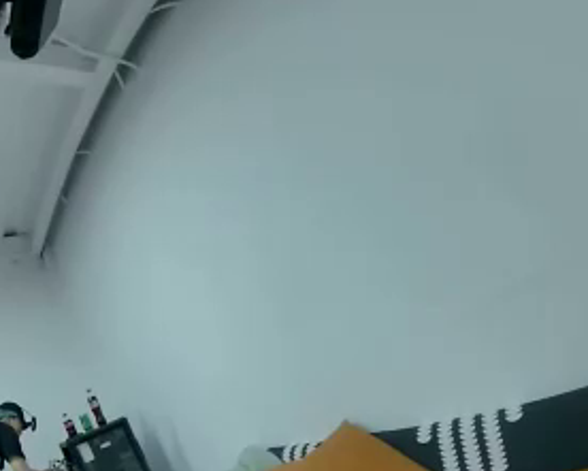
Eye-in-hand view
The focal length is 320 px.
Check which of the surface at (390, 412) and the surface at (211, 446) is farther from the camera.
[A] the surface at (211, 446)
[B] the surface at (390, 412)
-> [A] the surface at (211, 446)
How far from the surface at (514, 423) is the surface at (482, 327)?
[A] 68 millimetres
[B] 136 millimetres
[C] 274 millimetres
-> [C] 274 millimetres
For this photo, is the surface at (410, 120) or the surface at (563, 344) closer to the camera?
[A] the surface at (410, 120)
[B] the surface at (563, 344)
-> [B] the surface at (563, 344)
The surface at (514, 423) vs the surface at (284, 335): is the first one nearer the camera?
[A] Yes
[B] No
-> [A] Yes
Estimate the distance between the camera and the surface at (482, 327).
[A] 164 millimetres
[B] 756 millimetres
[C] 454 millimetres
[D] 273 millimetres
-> [B] 756 millimetres
